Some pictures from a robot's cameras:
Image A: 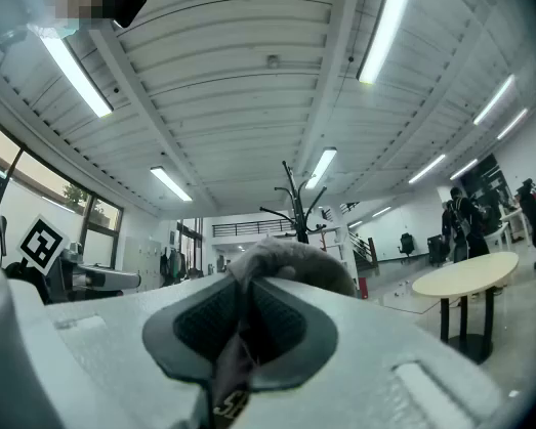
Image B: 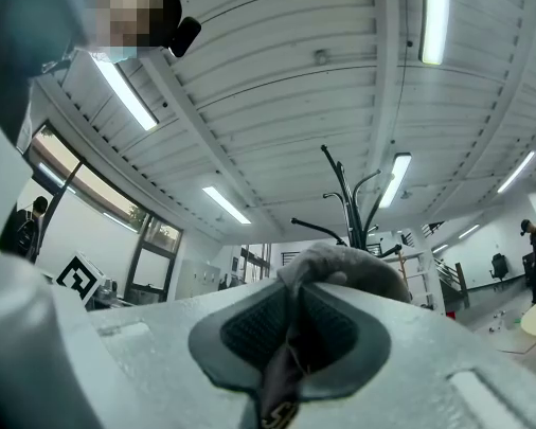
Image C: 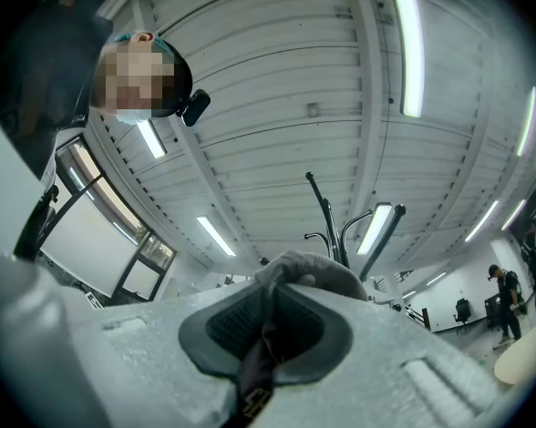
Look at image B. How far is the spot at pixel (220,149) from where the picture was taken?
Roughly 1.95m.
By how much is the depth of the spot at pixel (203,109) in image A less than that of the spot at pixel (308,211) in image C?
0.61m.
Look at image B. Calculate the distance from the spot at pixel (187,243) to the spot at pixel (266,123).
Roughly 3.34m.
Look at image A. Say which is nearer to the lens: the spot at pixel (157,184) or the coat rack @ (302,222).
The coat rack @ (302,222).
